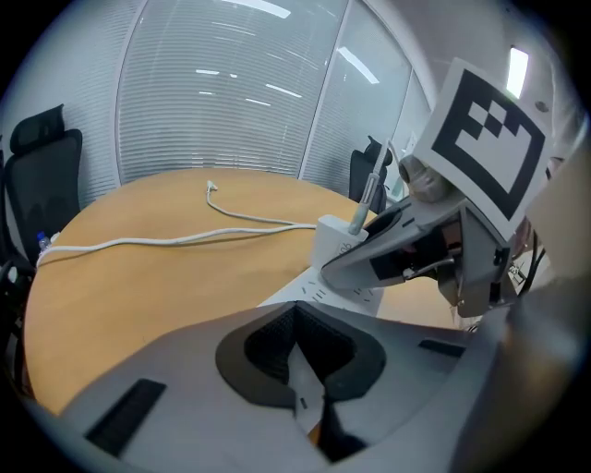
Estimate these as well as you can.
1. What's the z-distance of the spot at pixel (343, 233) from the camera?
Approx. 4.8 inches.
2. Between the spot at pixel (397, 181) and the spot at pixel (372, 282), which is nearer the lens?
The spot at pixel (372, 282).
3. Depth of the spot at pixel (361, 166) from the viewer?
Approx. 33.9 inches.
